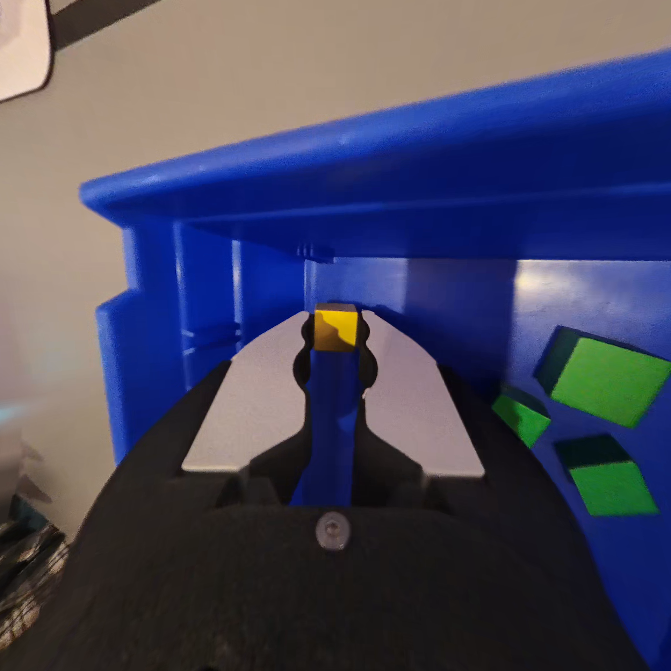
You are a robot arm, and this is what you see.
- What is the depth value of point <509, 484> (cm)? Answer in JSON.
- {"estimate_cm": 6.1}
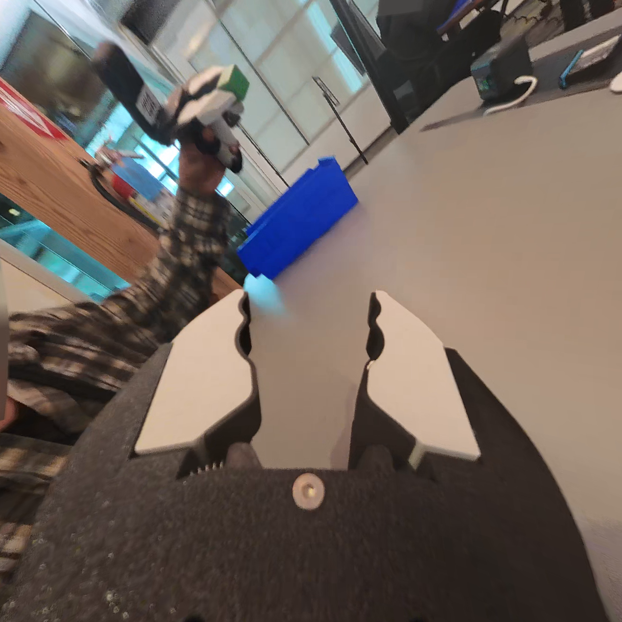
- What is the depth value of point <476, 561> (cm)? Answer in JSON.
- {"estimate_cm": 4.1}
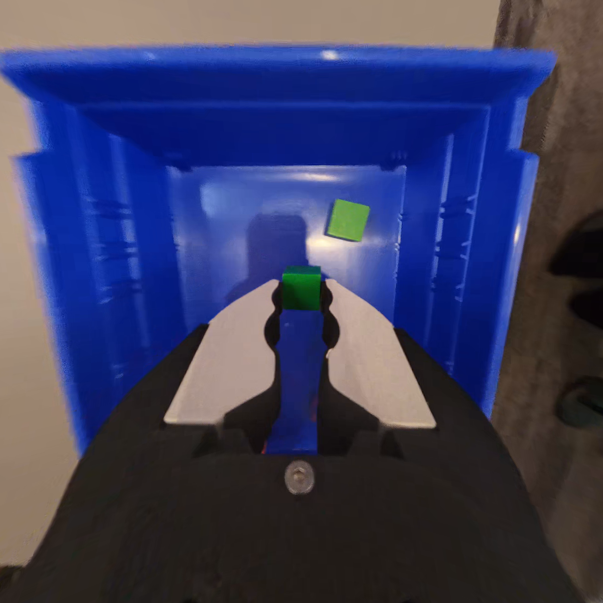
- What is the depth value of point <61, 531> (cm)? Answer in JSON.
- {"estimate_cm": 4.5}
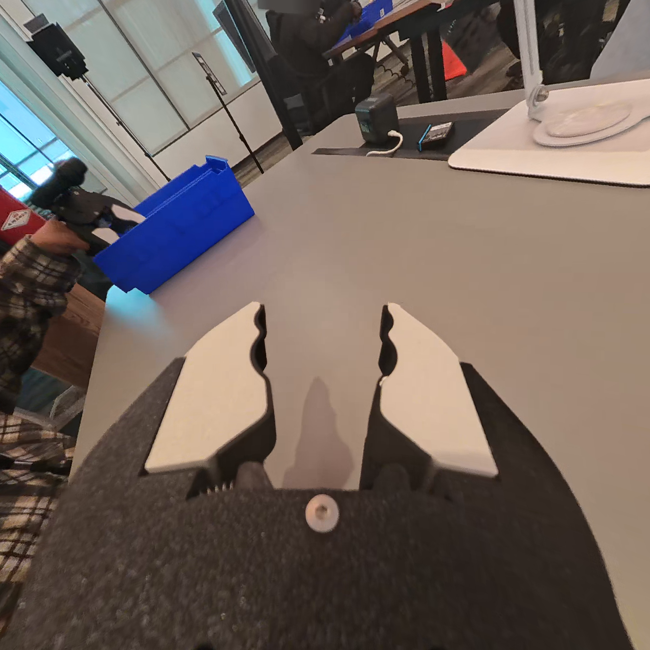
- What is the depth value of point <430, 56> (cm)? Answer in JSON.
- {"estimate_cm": 189.4}
